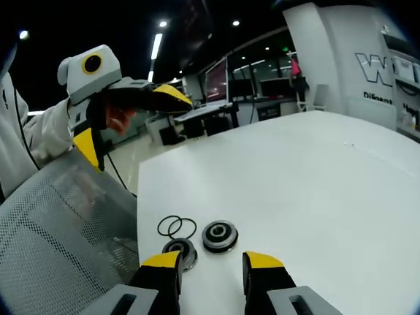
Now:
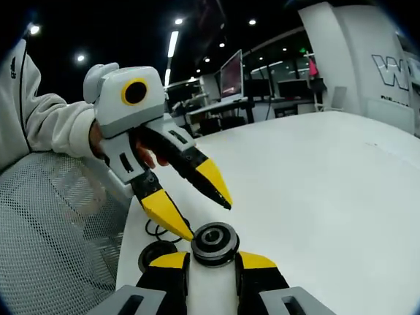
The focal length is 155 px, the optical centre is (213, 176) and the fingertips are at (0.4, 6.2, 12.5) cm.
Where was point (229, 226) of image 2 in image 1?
[230, 223]
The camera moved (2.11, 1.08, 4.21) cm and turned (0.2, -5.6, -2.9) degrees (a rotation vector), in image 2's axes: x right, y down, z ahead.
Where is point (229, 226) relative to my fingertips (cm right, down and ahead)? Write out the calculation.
In image 1: (230, 223)
Lens distortion: small
Corrected for the turn = (230, 223) rotated by (-0.2, 5.6, 2.9) degrees = (243, 226)
Parallax in x = 243 − 229 = 14 px
Pixels from centre = 243 − 213 = 30 px
Depth = (focal length × move right − pixels from centre × move ahead) ÷ parallax = (155 × 2.11 − 30 × 4.21) ÷ 14 = (327.05 − 126.3) ÷ 14 = 200.75 ÷ 14 = 14.3 cm
Right of the camera ≈ 1.6 cm
Down from the camera ≈ 4.9 cm
From the fingertips = (right, down, depth) − fingertips = (1.6, 4.9, 14.3) − (0.4, 6.2, 12.5) = (1.2, -1.3, 1.8) cm
Between the fingers? no
